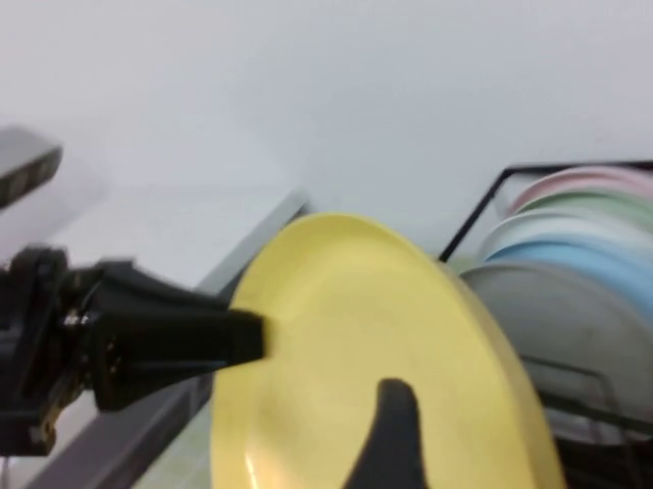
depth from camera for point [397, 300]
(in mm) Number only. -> 240
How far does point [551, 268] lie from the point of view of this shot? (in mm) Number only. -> 450
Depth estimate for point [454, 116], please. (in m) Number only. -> 0.74
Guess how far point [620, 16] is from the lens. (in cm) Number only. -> 57
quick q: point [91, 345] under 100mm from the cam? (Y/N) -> N
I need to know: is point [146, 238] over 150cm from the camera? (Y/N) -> N
